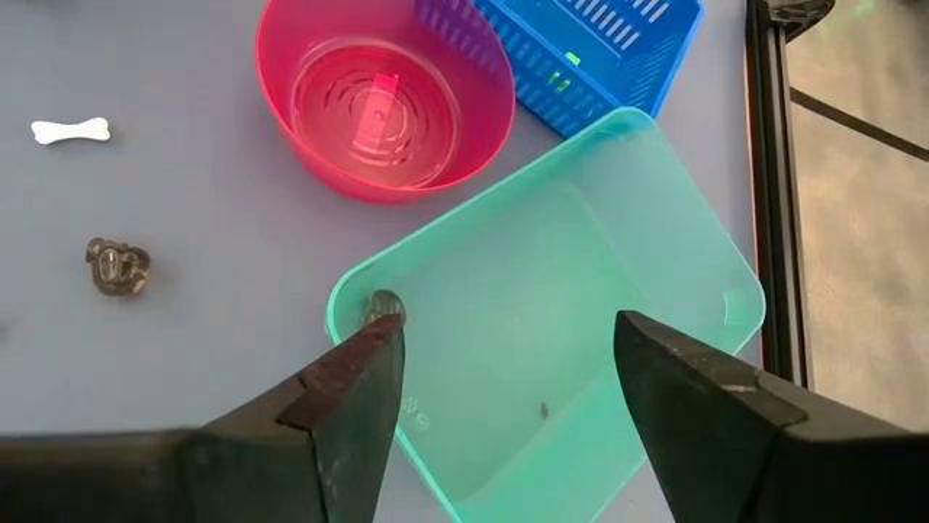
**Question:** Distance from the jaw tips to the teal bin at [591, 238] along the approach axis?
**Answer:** About 17.4 centimeters.

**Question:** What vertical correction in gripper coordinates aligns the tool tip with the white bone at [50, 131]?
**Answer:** Up 3.8 centimeters.

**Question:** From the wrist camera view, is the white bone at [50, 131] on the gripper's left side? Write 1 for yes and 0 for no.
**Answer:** 1

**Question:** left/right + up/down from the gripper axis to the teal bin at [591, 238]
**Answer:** Right 6.7 centimeters, then down 3.1 centimeters.

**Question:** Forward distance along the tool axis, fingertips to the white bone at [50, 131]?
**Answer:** About 10.2 centimeters.

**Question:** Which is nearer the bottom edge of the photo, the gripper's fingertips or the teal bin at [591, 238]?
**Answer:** The gripper's fingertips.

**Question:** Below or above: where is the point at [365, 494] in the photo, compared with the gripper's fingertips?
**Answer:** Below.

